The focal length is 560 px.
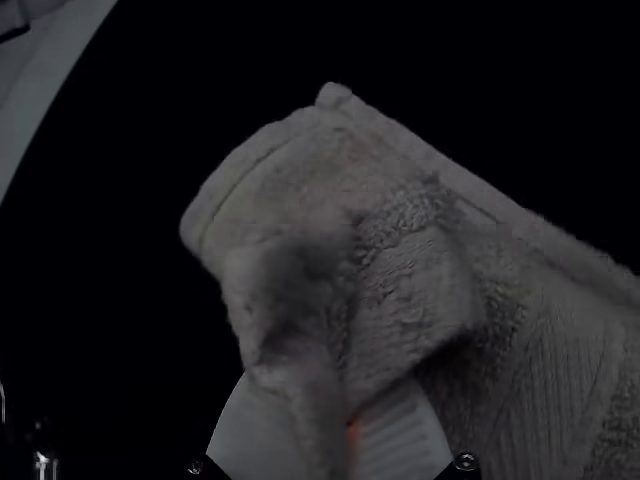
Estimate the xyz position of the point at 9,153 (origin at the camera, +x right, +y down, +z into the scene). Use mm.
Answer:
(-342, -106, 489)

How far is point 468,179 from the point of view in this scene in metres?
0.185

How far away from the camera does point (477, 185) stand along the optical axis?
0.183m

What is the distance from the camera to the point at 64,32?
513 millimetres

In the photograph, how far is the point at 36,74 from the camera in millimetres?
521

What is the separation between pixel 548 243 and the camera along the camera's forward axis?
170 mm

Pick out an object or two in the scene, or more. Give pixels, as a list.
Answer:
- towel (309,176)

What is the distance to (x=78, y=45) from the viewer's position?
18.36 inches

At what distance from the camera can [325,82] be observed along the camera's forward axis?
26.2 centimetres

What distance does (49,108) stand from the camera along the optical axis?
0.459 meters

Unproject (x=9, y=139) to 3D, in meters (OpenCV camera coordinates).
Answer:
(-0.355, -0.126, 0.504)
